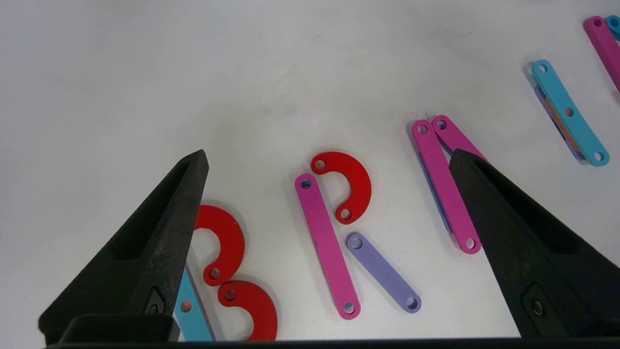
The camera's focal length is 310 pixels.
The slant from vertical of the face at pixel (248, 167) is 90°.
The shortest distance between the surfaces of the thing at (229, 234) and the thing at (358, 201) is 8 centimetres.
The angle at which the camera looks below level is 80°.
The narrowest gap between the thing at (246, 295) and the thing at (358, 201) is 9 centimetres.
